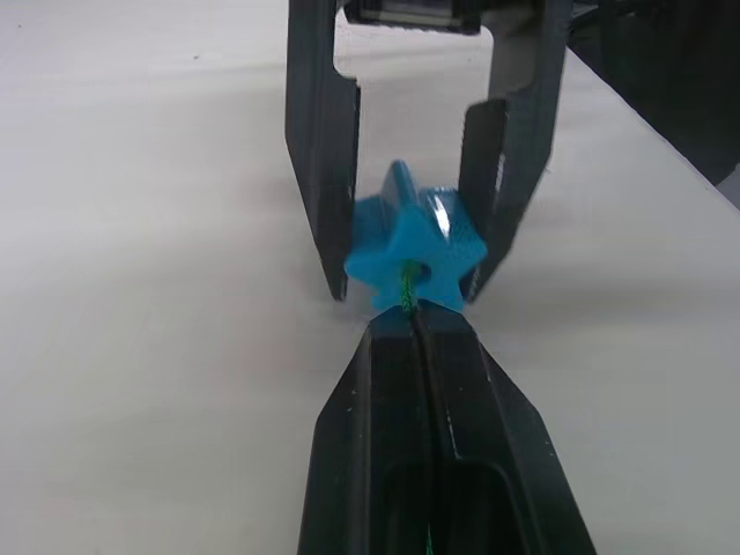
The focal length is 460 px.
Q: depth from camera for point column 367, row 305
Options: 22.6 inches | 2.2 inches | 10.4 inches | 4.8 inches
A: 4.8 inches
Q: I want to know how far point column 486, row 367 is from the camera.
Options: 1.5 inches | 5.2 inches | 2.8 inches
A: 2.8 inches
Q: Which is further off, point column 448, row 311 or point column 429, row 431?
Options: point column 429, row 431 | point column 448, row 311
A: point column 448, row 311
